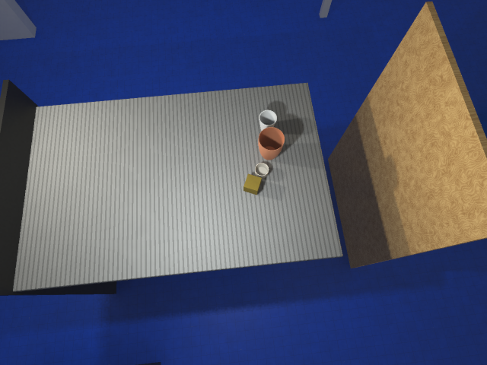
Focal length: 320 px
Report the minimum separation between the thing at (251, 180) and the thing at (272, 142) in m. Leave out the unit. 0.080
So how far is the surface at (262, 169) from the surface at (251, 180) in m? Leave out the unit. 0.090
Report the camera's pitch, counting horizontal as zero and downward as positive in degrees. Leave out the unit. 71
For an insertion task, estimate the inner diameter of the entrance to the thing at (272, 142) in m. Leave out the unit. 0.086
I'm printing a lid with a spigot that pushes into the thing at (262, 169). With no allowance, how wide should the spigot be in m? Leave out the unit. 0.047
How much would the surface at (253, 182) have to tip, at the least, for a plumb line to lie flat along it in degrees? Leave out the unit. 90
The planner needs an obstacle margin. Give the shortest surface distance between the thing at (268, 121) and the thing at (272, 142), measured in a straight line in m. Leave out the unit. 0.031
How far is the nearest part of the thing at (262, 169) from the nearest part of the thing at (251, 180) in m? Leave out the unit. 0.012
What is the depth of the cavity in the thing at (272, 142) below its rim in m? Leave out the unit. 0.117
